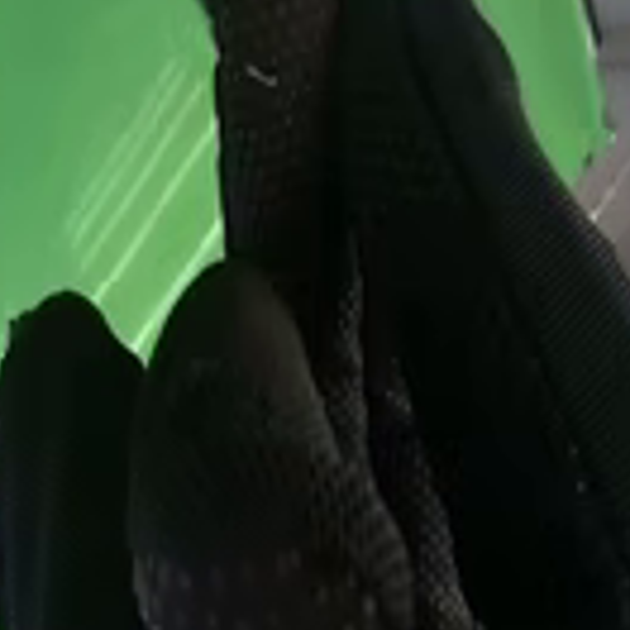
Query: What's the 3D distance the spot at <93, 178> to the spot at <627, 112>?
Result: Taking depth into account, the spot at <93, 178> and the spot at <627, 112> are 2.99 meters apart.
Query: Depth order question: does the spot at <93, 178> come after the spot at <627, 112> going away from the camera? Answer yes or no.
Result: no
Query: Estimate the distance between the camera and the spot at <207, 159>.
Result: From the look of it, the spot at <207, 159> is 1.23 meters from the camera.
Query: Distance of the spot at <575, 164> from the lens?
Result: Looking through the camera, the spot at <575, 164> is about 1.52 meters away.
Query: Tell me if the spot at <93, 207> is farther away than the spot at <570, 164>. Answer yes or no.
Result: no
Query: How far apart, point to point, are the spot at <93, 207> and the spot at <207, 159>?
Result: The direct distance between the spot at <93, 207> and the spot at <207, 159> works out to 0.27 meters.
